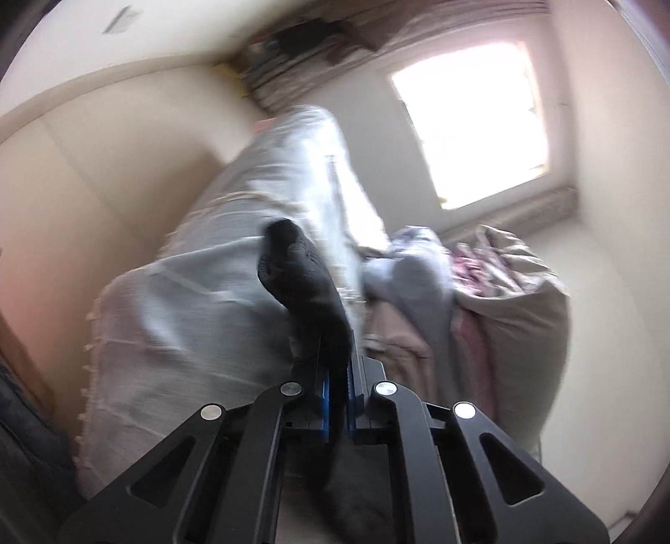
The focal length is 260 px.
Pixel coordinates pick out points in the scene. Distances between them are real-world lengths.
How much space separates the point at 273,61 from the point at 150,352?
1.730 metres

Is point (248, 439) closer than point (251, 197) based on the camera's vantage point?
Yes

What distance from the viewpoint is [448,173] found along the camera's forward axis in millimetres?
2016

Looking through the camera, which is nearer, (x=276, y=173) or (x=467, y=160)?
(x=276, y=173)

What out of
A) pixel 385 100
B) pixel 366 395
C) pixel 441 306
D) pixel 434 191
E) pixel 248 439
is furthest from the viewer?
pixel 434 191

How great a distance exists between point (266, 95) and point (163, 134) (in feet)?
3.205

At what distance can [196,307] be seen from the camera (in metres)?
0.169

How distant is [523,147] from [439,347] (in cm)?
250.8

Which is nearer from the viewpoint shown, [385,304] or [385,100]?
[385,304]

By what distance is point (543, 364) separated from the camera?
354mm

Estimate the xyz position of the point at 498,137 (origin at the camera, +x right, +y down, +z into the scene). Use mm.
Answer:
(1491, -1251, 1725)

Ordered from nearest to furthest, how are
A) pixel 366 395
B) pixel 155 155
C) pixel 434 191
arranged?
pixel 366 395 → pixel 155 155 → pixel 434 191

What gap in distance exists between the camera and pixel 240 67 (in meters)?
1.182

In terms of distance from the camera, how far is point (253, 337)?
17.3 centimetres

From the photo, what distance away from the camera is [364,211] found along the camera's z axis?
823mm

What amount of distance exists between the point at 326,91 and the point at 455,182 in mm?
1377

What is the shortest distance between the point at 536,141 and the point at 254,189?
2811mm

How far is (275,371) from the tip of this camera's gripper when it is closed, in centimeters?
5.9

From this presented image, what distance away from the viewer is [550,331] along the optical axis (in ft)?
1.056

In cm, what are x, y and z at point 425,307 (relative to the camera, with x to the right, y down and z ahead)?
(17.1, 5.6, 45.8)

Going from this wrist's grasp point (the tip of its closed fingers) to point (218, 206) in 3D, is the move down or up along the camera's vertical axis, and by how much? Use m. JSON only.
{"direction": "up", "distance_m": 0.111}

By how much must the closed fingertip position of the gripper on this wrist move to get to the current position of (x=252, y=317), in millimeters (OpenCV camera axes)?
(-59, -5, 51)

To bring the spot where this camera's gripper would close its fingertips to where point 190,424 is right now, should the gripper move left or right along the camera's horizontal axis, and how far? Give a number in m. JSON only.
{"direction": "left", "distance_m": 0.039}

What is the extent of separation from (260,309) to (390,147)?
2.026 metres

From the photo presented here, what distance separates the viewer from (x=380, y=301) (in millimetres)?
503

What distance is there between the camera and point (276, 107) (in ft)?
4.801

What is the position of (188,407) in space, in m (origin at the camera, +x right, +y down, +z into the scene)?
(-0.086, 0.078, 0.123)
